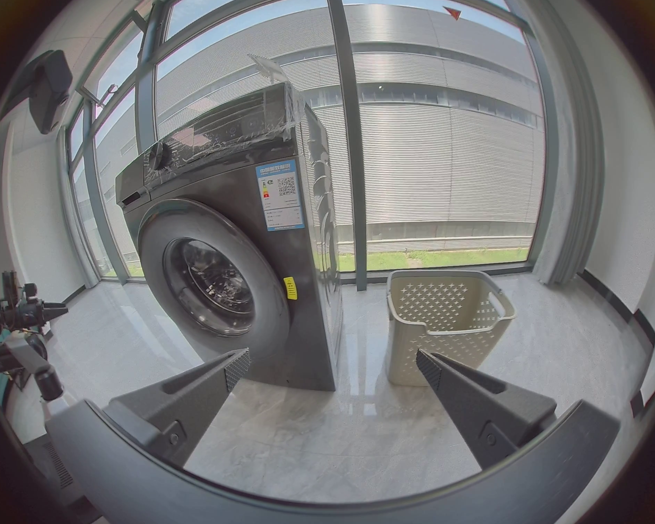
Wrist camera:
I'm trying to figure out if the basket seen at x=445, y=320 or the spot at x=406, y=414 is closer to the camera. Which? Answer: the spot at x=406, y=414
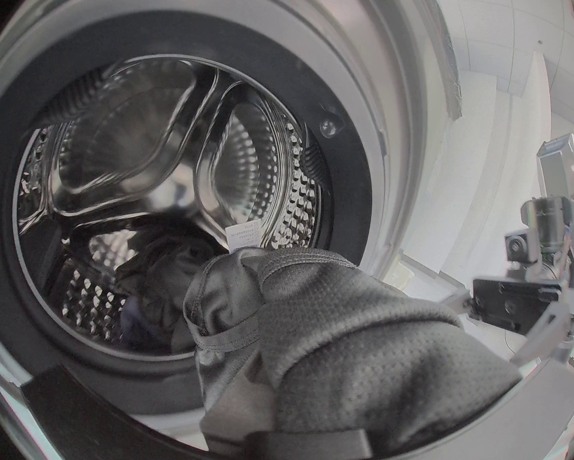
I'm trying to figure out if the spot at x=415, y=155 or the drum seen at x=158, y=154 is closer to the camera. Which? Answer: the spot at x=415, y=155
